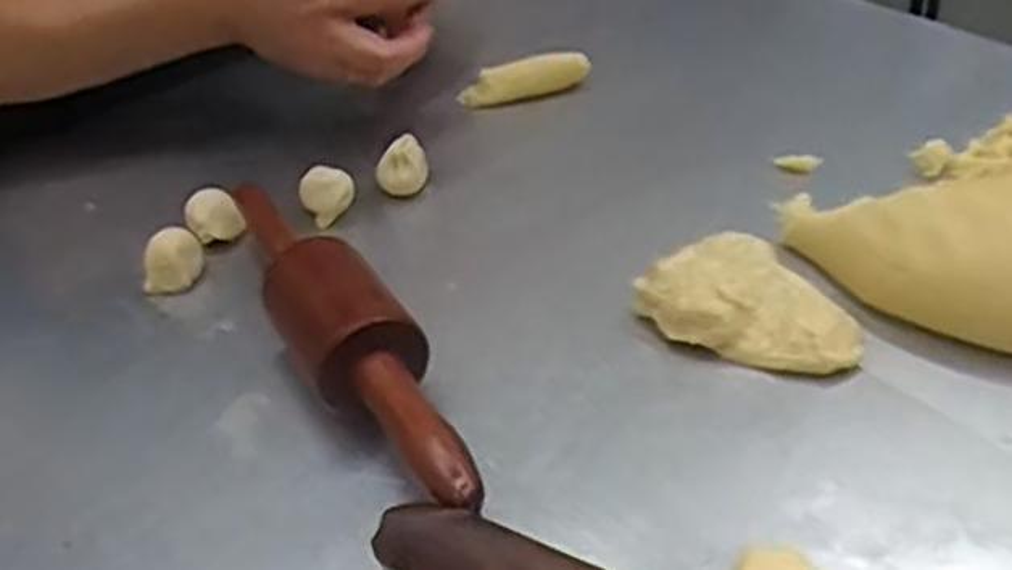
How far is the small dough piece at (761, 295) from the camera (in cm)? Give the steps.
Endpoints: (632, 280), (861, 359)
True size ~ 12.6 cm
Size in the image = sqrt((861 - 632)**2 + (359 - 280)**2) = 242 px
Focal length ~ 1070 px
Distance from the camera = focal length * true size / size in the image = 1070 * 12.6 / 242 = 55.7 cm
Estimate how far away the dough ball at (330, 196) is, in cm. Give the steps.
Endpoints: (324, 164), (324, 229)
True size ~ 4.2 cm
Size in the image = 229 - 164 = 65 px
Distance from the camera = focal length * true size / size in the image = 1070 * 4.2 / 65 = 69.1 cm
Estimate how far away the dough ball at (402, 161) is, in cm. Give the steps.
Endpoints: (404, 133), (404, 197)
True size ~ 4.2 cm
Size in the image = 197 - 133 = 64 px
Distance from the camera = focal length * true size / size in the image = 1070 * 4.2 / 64 = 70.2 cm
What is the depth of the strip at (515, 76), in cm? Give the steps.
Endpoints: (456, 97), (591, 63)
True size ~ 10.2 cm
Size in the image = sqrt((591 - 456)**2 + (97 - 63)**2) = 139 px
Distance from the camera = focal length * true size / size in the image = 1070 * 10.2 / 139 = 78.5 cm
